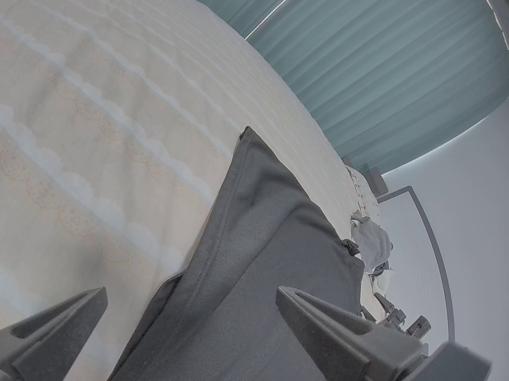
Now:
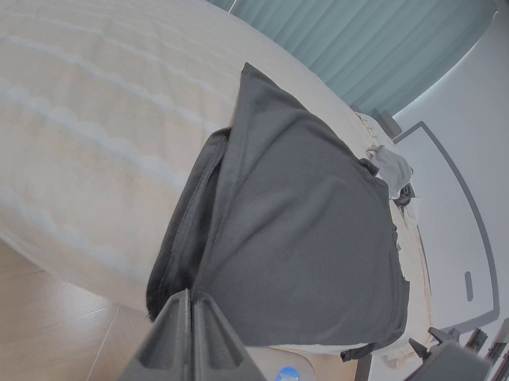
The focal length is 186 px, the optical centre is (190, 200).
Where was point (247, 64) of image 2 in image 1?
[248, 129]
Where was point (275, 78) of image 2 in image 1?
[276, 139]
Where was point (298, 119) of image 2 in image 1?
[292, 212]
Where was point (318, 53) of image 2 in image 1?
[323, 99]
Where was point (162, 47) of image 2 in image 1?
[143, 93]
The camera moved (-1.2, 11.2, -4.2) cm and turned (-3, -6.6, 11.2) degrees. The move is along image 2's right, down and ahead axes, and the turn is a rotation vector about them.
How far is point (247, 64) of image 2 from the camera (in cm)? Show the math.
Match in image 1: (248, 129)
Lens distortion: too large to triangulate
Depth by eye ≈ 30.3 cm
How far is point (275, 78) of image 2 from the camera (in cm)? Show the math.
Match in image 1: (276, 139)
Lens distortion: too large to triangulate
Depth by eye ≈ 38.4 cm
